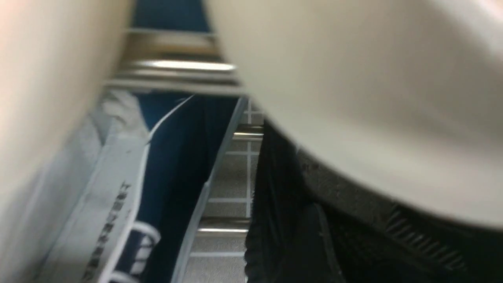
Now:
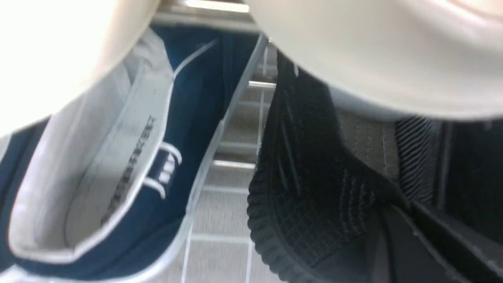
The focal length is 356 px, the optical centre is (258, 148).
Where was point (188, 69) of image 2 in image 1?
[166, 126]
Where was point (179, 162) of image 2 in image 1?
[157, 242]
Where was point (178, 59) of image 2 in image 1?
[154, 117]
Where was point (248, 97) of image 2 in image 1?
[233, 146]
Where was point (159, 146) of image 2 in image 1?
[132, 226]
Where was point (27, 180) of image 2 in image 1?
out of view
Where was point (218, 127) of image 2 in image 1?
[203, 190]
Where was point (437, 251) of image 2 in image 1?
on the gripper
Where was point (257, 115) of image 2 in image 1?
[244, 165]
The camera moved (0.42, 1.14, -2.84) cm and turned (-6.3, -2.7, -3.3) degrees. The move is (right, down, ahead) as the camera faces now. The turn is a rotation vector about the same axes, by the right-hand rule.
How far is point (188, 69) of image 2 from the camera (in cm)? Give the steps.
In image 1: (166, 126)
Lens distortion: small
Corrected for the turn = (166, 126) rotated by (6.3, 2.7, 3.3) degrees = (185, 82)
Disparity in y = 82 - 69 = 13 px
Pixels from centre = 82 - 148 = -66 px
Depth = (focal length · move down - pixels from centre · move ahead) / disparity = (356 · 1.14 - (-66) · (-2.84)) / 13 = (405.84 - 187.44) / 13 = 218.4 / 13 = 16.8 cm
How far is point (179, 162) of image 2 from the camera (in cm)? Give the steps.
In image 1: (157, 242)
Lens distortion: small
Corrected for the turn = (157, 242) rotated by (6.3, 2.7, 3.3) degrees = (173, 195)
Disparity in y = 195 - 162 = 33 px
Pixels from centre = 195 - 148 = 47 px
Depth = (focal length · move down - pixels from centre · move ahead) / disparity = (356 · 1.14 - 47 · (-2.84)) / 33 = (405.84 - (-133.48)) / 33 = 539.32 / 33 = 16.3 cm
